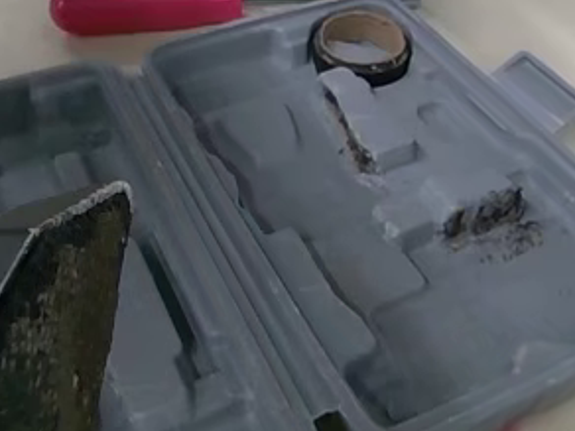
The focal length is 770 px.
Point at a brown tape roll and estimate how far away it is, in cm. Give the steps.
Position in the image: (357, 63)
Edge pixels: (312, 49), (410, 49)
Apparent size = 410 - 312 = 98 px
True size: about 4.1 cm
Distance = focal length * true size / apparent size = 770 * 4.1 / 98 = 32.2 cm
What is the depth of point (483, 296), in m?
0.239
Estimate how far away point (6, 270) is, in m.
0.068
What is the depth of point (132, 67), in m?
0.336
